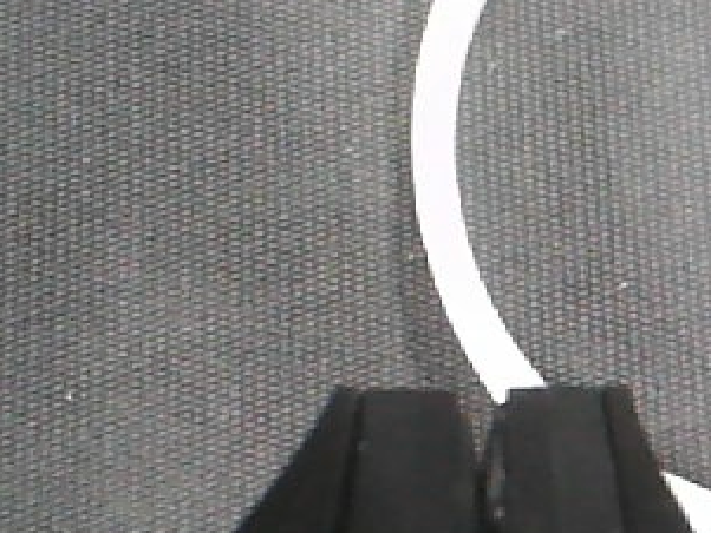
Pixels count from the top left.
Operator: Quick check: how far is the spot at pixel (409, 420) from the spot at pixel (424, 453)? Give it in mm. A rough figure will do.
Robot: Around 5 millimetres
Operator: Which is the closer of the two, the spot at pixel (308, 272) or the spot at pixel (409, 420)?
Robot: The spot at pixel (409, 420)
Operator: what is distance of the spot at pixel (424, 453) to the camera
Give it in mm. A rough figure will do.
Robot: Around 98 millimetres
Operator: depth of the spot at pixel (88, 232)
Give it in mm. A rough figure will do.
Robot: Around 238 millimetres
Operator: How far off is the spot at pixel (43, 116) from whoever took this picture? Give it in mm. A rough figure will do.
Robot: Around 238 millimetres
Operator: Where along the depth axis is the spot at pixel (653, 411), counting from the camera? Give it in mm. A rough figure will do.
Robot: Around 223 millimetres
